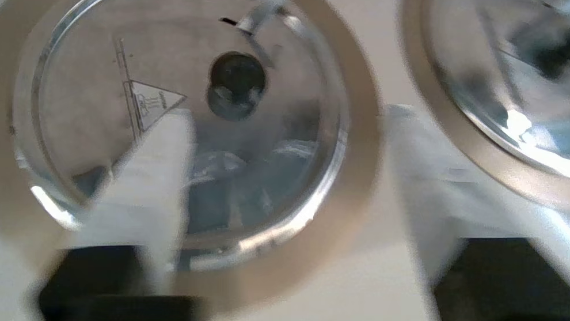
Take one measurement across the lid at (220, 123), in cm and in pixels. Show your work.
Physical size ≈ 25.0 cm
Opposite edges: (29, 38), (333, 174)
Size in the image = √((333 - 29)² + (174 - 38)²) = 333 px
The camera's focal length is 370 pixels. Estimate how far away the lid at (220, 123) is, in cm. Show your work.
Depth = focal length · physical size / size in the image = 370 · 25.0 / 333 = 27.8 cm
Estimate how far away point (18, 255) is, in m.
0.24
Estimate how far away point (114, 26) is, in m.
0.30
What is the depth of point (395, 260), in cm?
29.2
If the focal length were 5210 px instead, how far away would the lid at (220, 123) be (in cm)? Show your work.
Depth = focal length · physical size / size in the image = 5210 · 25.0 / 333 = 391.1 cm
